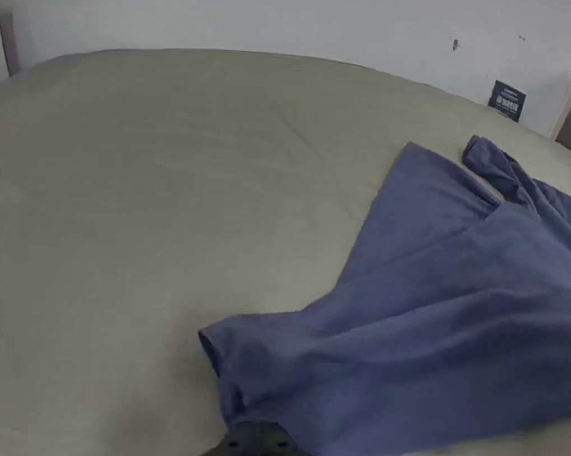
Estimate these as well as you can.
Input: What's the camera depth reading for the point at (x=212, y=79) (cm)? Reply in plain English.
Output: 57.0 centimetres or so.
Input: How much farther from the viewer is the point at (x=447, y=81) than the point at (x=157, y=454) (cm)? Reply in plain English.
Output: The point at (x=447, y=81) is 91.1 centimetres farther back.
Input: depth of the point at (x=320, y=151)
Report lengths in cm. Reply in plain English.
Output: The camera is 36.5 centimetres from the point at (x=320, y=151).
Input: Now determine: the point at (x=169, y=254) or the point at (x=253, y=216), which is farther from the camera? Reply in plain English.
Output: Probably the point at (x=253, y=216).
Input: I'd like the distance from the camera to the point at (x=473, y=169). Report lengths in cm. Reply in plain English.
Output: The camera is 42.3 centimetres from the point at (x=473, y=169).
